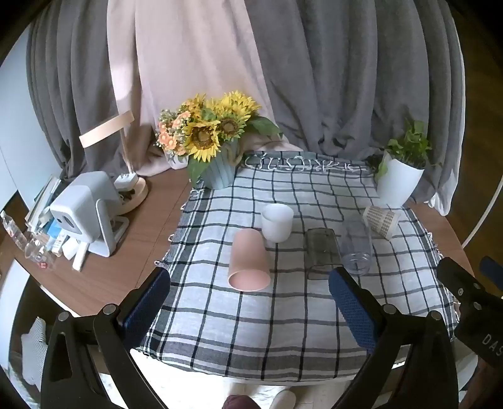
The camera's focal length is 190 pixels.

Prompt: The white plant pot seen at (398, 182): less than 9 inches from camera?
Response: No.

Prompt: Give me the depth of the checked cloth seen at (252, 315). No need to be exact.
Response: 12 inches.

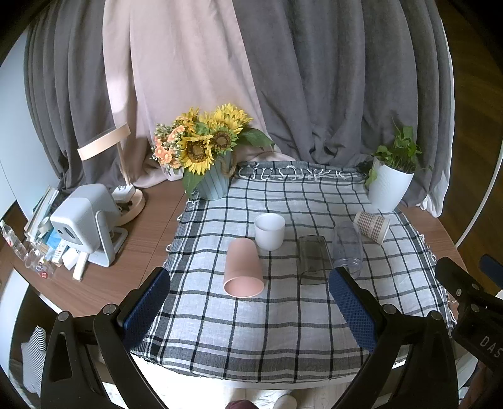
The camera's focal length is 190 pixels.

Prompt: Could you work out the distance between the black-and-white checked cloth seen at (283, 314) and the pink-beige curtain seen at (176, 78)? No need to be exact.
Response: 26 inches.

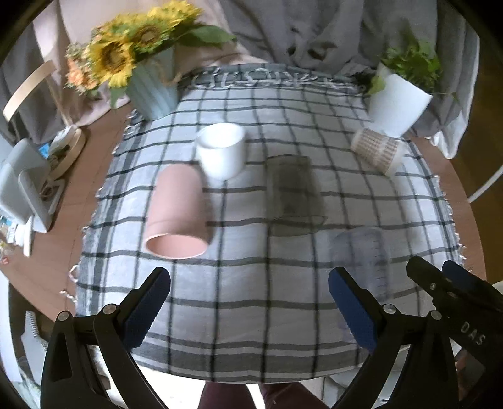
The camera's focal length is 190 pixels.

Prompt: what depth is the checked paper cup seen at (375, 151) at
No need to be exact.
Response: 10 inches.

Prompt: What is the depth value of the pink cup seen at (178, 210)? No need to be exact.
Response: 8 inches.

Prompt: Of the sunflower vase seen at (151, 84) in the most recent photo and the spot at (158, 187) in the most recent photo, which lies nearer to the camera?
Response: The spot at (158, 187) in the most recent photo.

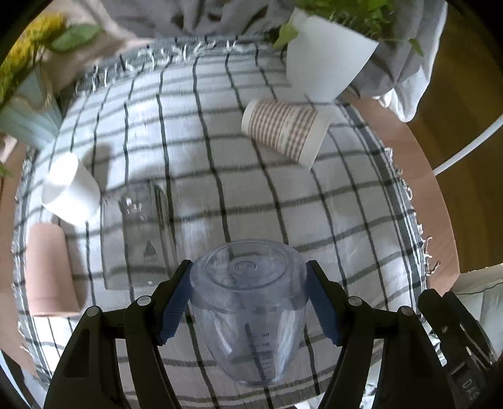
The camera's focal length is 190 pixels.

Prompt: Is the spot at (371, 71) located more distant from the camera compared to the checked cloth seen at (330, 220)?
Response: Yes.

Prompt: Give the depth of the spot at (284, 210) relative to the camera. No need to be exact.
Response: 8 inches.

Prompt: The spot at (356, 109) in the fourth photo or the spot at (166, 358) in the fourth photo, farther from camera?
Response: The spot at (356, 109) in the fourth photo.

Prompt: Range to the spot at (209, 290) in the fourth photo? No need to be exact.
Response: 3 inches.

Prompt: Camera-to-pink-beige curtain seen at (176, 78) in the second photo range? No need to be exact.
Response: 17 inches.

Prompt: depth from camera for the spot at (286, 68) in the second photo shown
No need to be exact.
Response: 16 inches.

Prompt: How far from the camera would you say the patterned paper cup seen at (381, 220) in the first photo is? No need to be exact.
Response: 15 inches.

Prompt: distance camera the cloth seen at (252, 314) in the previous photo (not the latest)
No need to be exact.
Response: 8 inches.

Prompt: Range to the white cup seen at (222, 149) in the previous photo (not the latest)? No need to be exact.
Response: 9 inches.

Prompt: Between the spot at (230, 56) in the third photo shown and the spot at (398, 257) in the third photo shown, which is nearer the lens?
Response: The spot at (398, 257) in the third photo shown.

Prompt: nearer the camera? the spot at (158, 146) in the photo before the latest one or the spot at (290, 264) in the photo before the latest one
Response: The spot at (290, 264) in the photo before the latest one.

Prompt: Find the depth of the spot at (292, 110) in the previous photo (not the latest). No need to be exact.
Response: 14 inches.

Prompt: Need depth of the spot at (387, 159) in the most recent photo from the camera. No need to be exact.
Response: 10 inches.

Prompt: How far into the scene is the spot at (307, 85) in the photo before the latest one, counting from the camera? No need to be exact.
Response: 16 inches.

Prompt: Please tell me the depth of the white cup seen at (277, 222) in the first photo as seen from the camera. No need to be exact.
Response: 15 inches.

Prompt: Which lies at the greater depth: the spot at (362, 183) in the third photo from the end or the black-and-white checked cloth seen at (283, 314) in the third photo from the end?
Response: The spot at (362, 183) in the third photo from the end.

